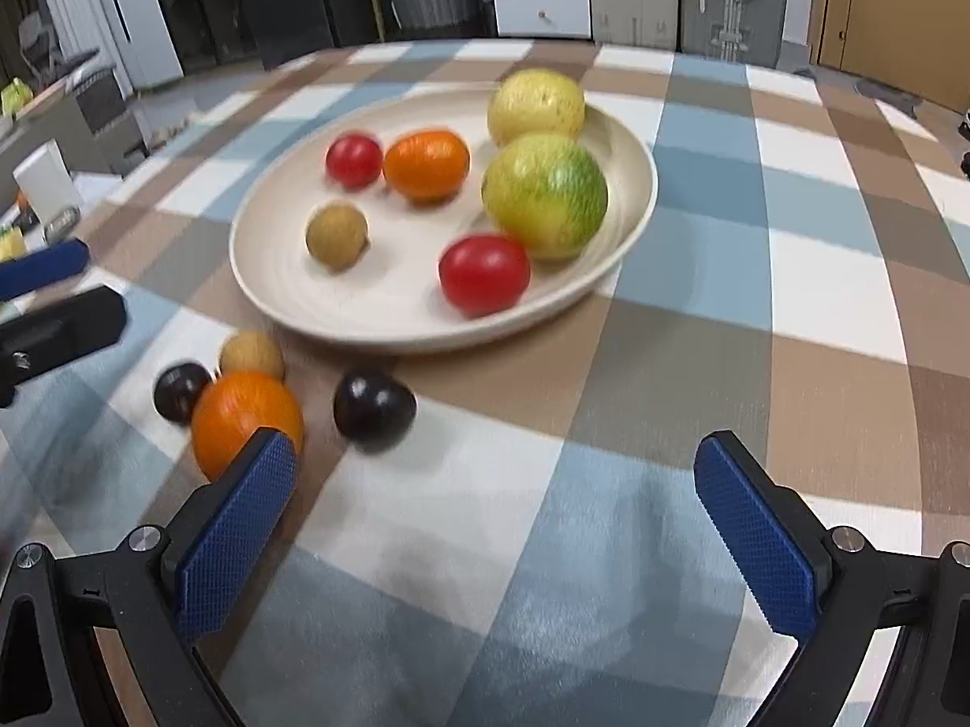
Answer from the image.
<question>Which of the yellow fruit at [247, 349] or the yellow-green fruit at [545, 192] would a wiper moving downward from the image's top border reach sooner?</question>
<answer>The yellow-green fruit.</answer>
<question>If the yellow fruit at [247, 349] were spun around to face directly toward the yellow-green fruit at [545, 192], which side of the picture would it be facing, left or right?</question>
<answer>Right.</answer>
<question>Which way should a virtual pan shift the view, left or right, so that the yellow fruit at [247, 349] drifts toward the centre?</question>
<answer>Left.</answer>
